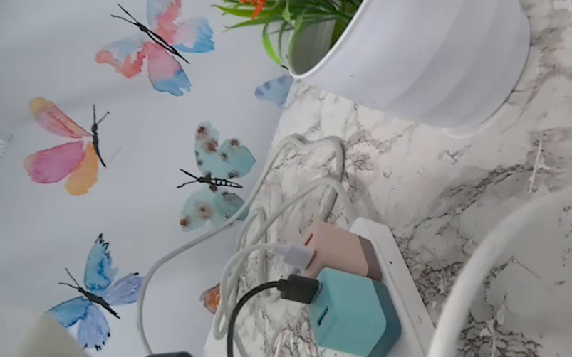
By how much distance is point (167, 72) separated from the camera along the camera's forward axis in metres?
0.760

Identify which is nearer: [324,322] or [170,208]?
[324,322]

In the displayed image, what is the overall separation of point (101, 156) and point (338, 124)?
1.171 feet

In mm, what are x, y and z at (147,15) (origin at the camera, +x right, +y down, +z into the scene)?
(-176, -208, 751)

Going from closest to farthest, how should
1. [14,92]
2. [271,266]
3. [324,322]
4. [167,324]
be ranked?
1. [324,322]
2. [271,266]
3. [14,92]
4. [167,324]

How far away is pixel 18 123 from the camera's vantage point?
0.703m

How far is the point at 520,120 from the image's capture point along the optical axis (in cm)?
26.6

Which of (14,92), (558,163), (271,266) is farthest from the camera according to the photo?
(14,92)

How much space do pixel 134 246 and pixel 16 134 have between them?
0.184 meters

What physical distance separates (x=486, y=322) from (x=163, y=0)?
0.655 m

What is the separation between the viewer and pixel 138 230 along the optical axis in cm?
74.5

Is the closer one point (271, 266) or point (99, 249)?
point (271, 266)

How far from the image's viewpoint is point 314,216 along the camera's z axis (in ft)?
1.647

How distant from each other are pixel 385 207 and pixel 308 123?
258mm

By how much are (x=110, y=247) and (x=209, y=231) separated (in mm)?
125

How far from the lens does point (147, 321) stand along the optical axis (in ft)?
2.442

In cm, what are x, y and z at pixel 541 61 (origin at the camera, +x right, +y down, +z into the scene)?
(15.4, -6.8, 26.7)

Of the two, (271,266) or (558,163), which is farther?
(271,266)

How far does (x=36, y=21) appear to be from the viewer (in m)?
0.710

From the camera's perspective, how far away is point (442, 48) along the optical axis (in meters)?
0.251

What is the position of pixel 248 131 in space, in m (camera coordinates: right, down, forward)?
(-0.048, -0.067, 0.799)

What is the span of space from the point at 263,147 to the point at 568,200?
24.34 inches

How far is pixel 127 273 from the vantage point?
29.14 inches
